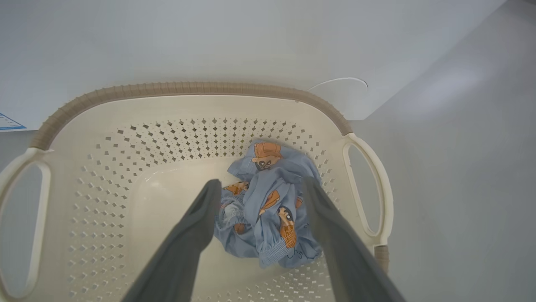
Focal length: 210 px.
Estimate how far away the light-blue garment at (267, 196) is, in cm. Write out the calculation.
Actual span ≈ 14.6 cm
Edges: (267, 144), (267, 266)
Apparent span = 266 - 144 = 122 px
Distance = focal length × actual span / apparent span = 210 × 14.6 / 122 = 25.1 cm
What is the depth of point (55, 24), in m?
0.14
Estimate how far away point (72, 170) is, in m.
0.19
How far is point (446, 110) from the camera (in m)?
0.48
